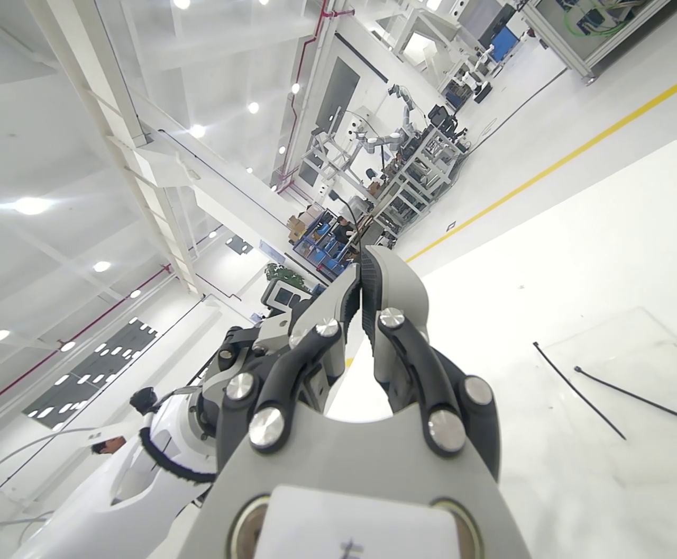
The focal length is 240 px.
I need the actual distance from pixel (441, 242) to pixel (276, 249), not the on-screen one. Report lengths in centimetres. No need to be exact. ~283 cm
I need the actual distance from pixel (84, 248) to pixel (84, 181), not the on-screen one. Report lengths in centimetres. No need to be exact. ~132 cm
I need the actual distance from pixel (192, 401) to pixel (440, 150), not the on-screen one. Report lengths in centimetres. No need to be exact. ~472 cm
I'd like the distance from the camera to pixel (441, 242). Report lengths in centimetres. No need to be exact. ~278 cm
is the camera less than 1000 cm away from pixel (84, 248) yes
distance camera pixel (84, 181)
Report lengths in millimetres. ~3788 mm
